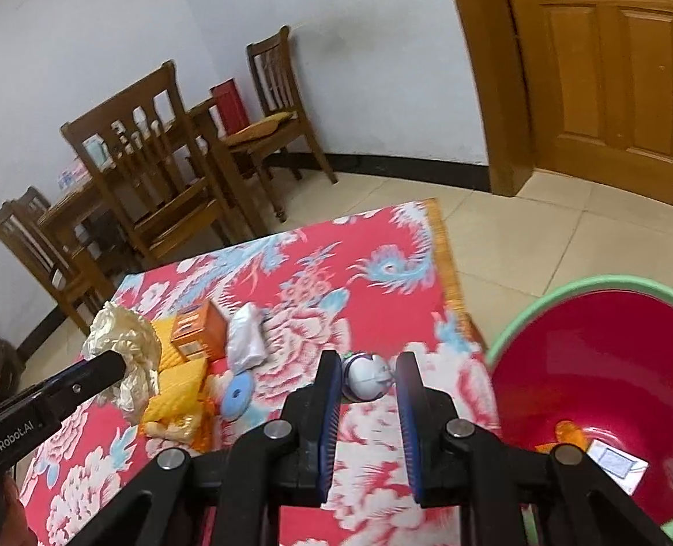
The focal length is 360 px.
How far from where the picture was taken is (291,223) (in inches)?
70.08

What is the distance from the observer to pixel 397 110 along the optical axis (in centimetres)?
146.1

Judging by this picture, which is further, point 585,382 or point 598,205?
point 598,205

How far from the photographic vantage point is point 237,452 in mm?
71

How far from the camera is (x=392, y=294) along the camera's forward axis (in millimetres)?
329

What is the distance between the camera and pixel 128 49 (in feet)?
6.081

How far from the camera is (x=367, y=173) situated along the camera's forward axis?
1887 mm

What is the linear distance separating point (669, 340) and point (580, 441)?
203mm

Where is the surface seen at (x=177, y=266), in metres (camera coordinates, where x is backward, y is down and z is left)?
(-0.548, -0.011, 0.265)

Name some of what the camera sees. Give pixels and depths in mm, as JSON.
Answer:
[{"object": "white bag", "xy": [247, 339], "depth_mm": 316}, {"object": "blue disc", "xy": [237, 397], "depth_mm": 291}, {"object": "basin", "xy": [619, 379], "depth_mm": 294}]

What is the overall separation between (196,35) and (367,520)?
2992mm

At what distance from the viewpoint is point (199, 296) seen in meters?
0.450

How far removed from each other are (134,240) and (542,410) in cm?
121.4

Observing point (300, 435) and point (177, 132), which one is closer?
point (300, 435)

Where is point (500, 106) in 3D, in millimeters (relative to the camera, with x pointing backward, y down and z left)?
(-1087, -612, -586)

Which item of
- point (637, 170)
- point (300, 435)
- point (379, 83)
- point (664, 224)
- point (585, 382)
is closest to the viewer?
point (300, 435)

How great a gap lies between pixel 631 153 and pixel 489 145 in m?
0.598

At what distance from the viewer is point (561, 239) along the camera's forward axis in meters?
1.027
